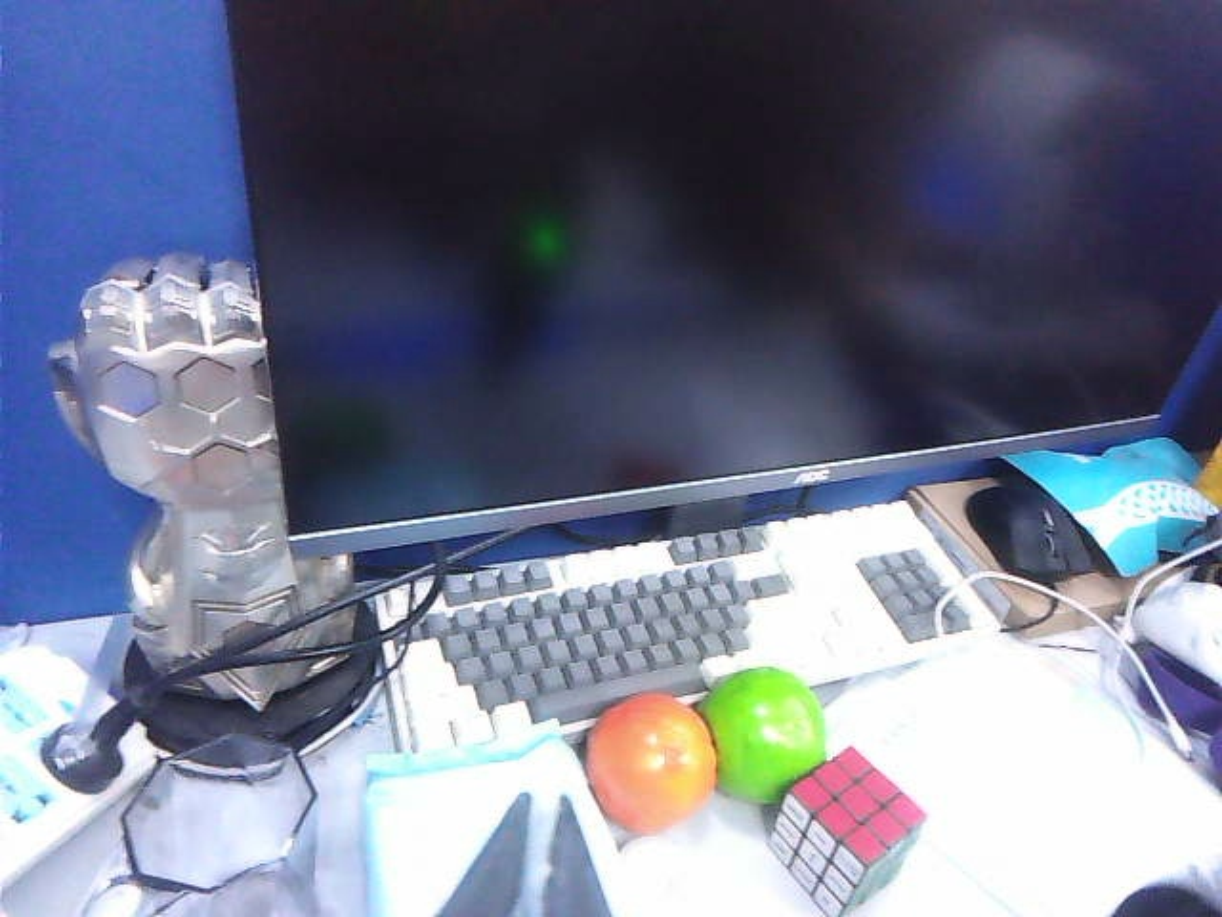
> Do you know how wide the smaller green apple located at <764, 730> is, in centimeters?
About 6.6 centimeters.
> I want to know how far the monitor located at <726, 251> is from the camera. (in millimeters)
About 414 millimeters.
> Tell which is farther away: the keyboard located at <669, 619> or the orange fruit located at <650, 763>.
The keyboard.
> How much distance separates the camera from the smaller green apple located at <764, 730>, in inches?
About 19.8 inches.
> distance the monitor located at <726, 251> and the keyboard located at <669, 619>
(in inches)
About 11.1 inches.
